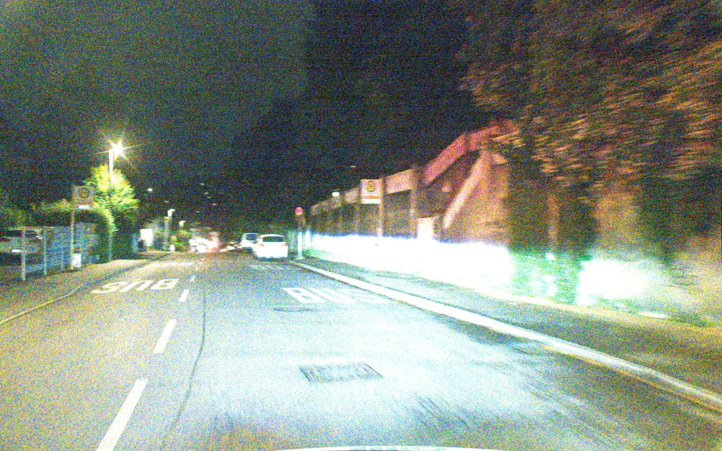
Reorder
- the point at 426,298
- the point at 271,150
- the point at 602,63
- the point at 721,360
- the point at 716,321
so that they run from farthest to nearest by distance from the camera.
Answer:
the point at 271,150
the point at 426,298
the point at 602,63
the point at 716,321
the point at 721,360

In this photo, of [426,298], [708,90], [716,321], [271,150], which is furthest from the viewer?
[271,150]

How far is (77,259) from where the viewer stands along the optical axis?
24.7 m

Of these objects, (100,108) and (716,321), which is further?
(100,108)

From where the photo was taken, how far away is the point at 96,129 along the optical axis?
4187 cm

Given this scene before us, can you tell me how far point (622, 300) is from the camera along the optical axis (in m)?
10.9

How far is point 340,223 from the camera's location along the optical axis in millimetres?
32188

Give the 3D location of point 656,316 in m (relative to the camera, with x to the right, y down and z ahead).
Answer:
(4.61, 1.44, 9.67)

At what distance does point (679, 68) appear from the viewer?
319 inches

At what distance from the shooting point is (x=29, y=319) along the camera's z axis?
11.9 meters

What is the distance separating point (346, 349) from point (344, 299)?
6.49 metres

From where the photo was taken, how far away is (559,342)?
8506 mm

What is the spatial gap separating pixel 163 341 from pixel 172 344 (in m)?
0.14

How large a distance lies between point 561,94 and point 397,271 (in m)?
11.4

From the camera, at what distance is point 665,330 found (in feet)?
28.3

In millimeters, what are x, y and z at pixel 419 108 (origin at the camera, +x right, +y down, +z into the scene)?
(1876, -3899, 21875)

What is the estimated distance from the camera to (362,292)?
53.3ft

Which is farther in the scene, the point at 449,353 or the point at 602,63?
the point at 602,63

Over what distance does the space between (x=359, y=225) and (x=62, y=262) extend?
12.4m

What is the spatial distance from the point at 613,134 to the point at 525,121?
6.04 ft

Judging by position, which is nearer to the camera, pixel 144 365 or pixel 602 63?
pixel 144 365

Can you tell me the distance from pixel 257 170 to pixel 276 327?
2042 inches

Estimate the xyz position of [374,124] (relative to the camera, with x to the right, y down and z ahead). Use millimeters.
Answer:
(302, -3619, 23568)
